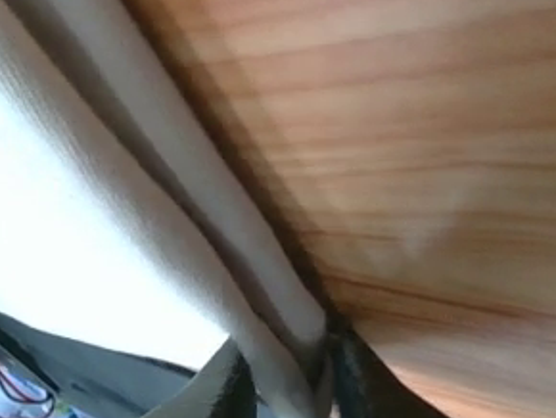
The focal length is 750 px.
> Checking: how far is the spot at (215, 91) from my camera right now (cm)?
10.4 centimetres
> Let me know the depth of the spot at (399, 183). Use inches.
3.7 inches
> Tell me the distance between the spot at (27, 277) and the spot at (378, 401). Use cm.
13.0 centimetres
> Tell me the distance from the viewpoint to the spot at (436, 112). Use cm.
8.1 centimetres
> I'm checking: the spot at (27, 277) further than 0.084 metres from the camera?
yes
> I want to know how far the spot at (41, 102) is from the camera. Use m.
0.106 metres
